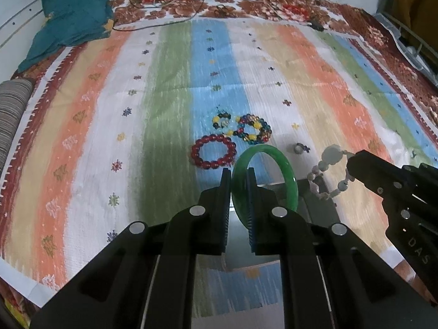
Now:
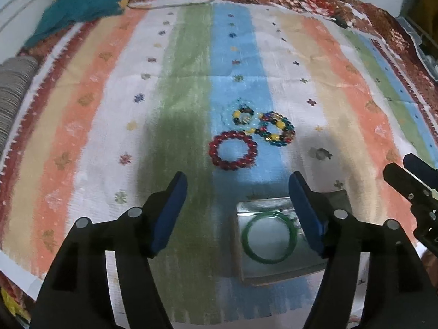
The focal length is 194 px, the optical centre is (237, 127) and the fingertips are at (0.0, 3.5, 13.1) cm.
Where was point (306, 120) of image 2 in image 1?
[282, 119]
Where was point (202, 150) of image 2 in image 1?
[185, 154]
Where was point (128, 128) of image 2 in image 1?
[119, 139]
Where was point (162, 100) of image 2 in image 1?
[147, 112]
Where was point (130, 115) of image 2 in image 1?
[120, 127]
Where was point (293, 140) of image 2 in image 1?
[270, 138]
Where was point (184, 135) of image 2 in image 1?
[168, 142]
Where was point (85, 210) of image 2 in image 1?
[82, 213]
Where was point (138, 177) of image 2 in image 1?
[129, 181]
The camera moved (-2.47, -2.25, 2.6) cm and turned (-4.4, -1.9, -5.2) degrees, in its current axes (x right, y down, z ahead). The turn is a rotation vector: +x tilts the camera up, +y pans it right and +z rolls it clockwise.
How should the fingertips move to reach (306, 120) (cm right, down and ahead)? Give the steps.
Match in image 1: (282, 119)
Lens distortion: too large to triangulate
Depth ≈ 34.5 cm
Right of the camera ≈ 12.7 cm
Down from the camera ≈ -1.3 cm
Offset = (right, down, depth) − fingertips = (12.7, -1.3, 34.5) − (0.0, 3.5, 13.1) = (12.7, -4.8, 21.4) cm
Between the fingers? no
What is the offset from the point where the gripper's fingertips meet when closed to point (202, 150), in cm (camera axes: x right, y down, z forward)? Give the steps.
Match in image 1: (185, 154)
Lens distortion: small
With the camera's turn undone = (185, 154) rotated by (4.4, 1.9, 5.2) degrees = (191, 134)
Shift in y = 134 − 150 = -16 px
Pixels from centre = 134 − 127 = 7 px
Depth = (focal length × move down − pixels from centre × move ahead) / shift = (194 × (-2.25) − 7 × 2.6) / (-16) = (-436.5 − 18.2) / (-16) = -454.7 / (-16) = 28.4 cm
Right of the camera = (x − centre x) × depth / focal length = (202 − 237) × 28.4 / 194 = -5.1 cm
Down from the camera = (y − centre y) × depth / focal length = (150 − 127) × 28.4 / 194 = 3.4 cm
Offset = (right, down, depth) − fingertips = (-5.1, 3.4, 28.4) − (0.0, 3.5, 13.1) = (-5.1, -0.1, 15.3) cm
Between the fingers? no
